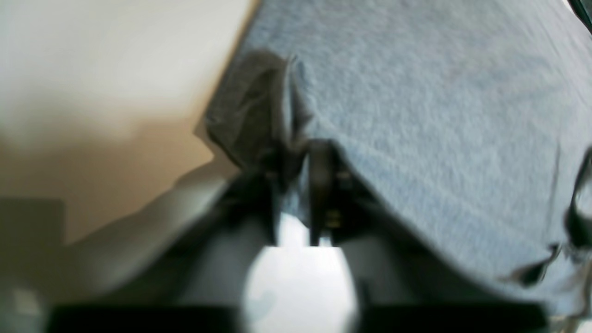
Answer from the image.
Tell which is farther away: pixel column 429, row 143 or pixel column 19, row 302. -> Pixel column 429, row 143.
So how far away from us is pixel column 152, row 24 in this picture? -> 127 millimeters.
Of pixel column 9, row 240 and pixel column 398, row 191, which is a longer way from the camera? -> Pixel column 398, row 191.
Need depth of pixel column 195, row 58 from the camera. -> 132 millimeters.
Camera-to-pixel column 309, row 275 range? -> 148 millimeters.
